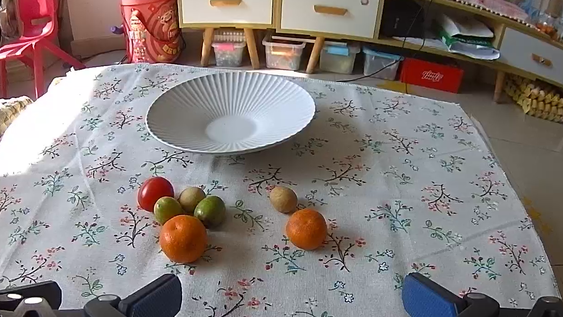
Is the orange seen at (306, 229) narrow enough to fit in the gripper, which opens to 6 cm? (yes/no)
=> Yes.
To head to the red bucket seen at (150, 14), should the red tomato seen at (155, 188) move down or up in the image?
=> Up.
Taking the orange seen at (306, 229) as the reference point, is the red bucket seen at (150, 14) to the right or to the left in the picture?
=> Left.
